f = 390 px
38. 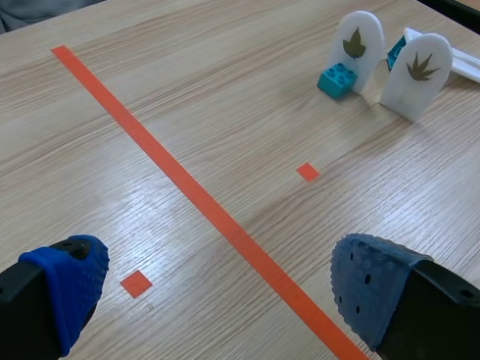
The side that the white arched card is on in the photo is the right.
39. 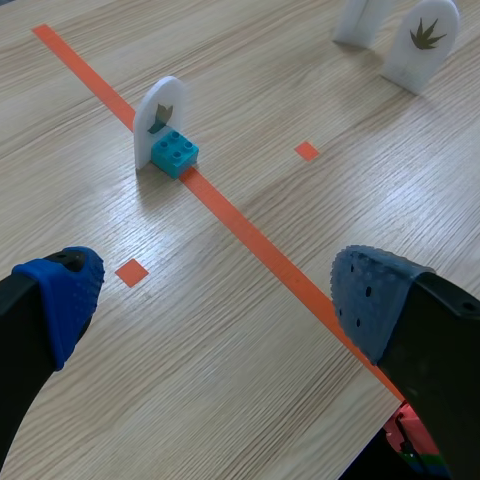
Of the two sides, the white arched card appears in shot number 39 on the left.
